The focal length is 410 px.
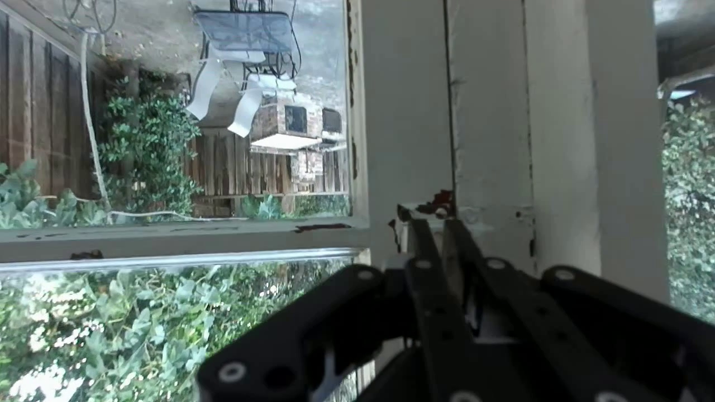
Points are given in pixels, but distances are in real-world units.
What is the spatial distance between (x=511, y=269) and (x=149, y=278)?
3.141 meters

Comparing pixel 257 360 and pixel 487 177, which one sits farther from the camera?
pixel 487 177

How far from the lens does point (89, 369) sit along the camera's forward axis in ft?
9.363

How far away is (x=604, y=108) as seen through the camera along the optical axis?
0.594 ft

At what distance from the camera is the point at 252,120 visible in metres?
4.912

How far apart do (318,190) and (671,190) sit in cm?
358.5

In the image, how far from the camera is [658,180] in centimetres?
18.3

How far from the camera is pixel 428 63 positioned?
221 millimetres

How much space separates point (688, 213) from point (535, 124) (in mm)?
2465

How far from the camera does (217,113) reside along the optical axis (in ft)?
15.948

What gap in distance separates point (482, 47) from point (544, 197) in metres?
0.089

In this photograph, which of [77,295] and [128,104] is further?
[128,104]

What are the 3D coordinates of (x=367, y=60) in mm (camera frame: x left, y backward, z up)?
(-4, -216, 75)

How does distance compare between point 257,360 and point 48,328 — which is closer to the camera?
point 257,360

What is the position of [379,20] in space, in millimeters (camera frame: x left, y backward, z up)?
(-10, -218, 97)

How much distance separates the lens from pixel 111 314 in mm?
2831

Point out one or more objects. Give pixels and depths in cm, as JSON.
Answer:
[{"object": "wooden fence", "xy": [246, 168], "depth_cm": 489.1}, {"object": "jamb", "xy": [491, 112], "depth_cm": 22.5}]

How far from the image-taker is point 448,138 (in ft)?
0.726
